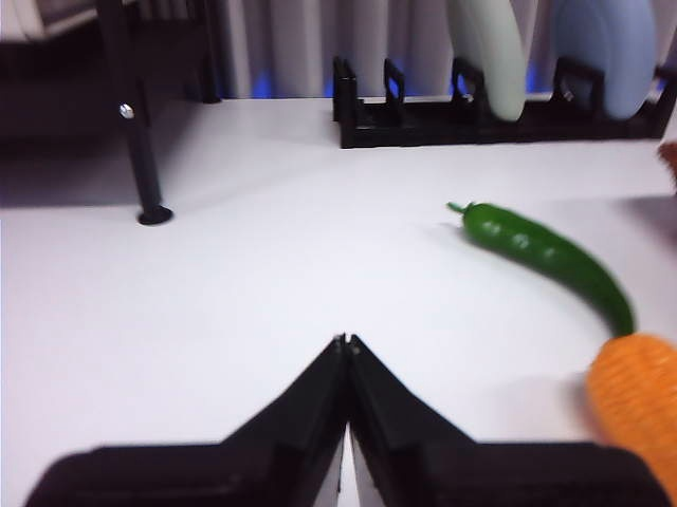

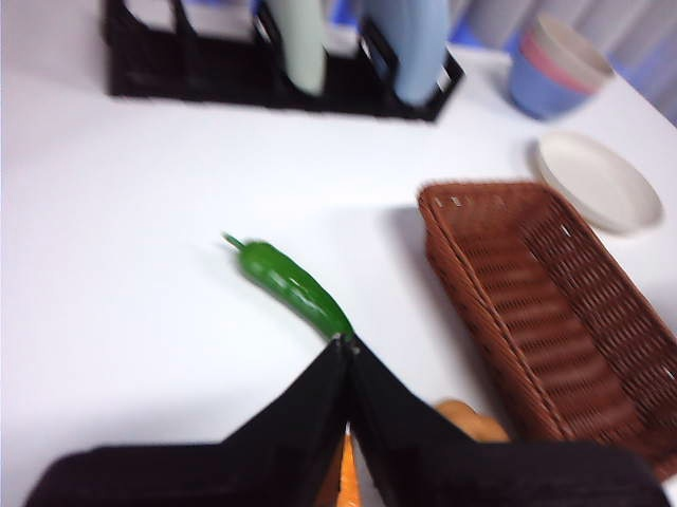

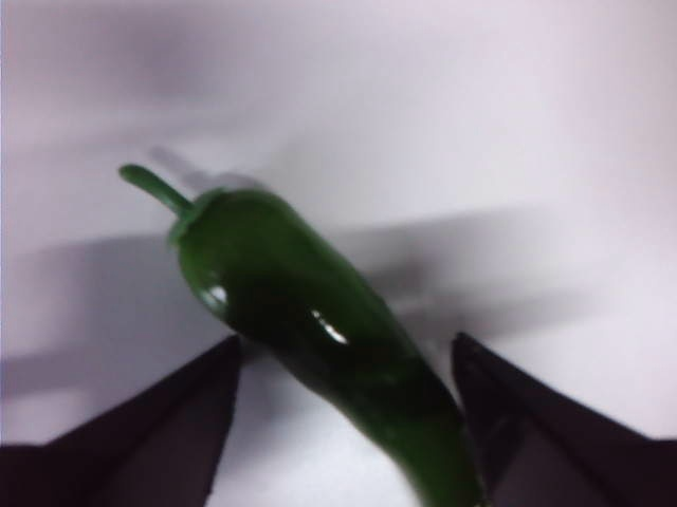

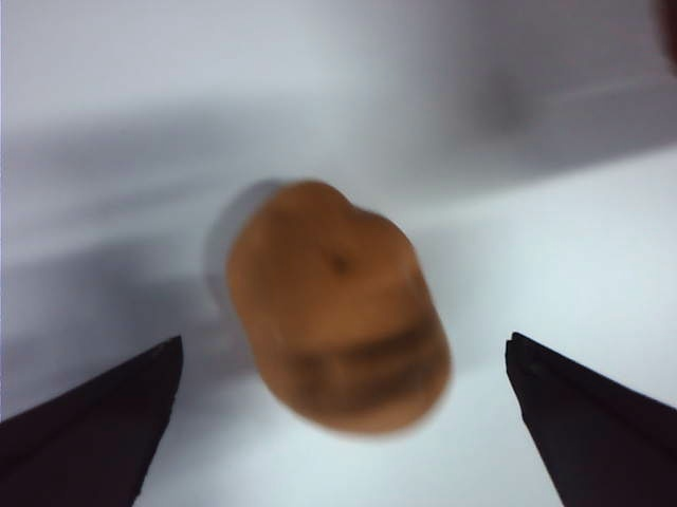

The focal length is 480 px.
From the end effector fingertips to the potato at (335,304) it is 3.1 centimeters.
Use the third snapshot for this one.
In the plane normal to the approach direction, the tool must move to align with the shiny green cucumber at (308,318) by 0.9 centimeters left and 1.5 centimeters up.
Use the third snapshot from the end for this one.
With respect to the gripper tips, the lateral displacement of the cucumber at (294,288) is 4.0 centimeters left.
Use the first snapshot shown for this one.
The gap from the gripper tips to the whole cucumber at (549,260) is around 24.6 centimeters.
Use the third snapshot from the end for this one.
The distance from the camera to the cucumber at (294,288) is 36.9 centimeters.
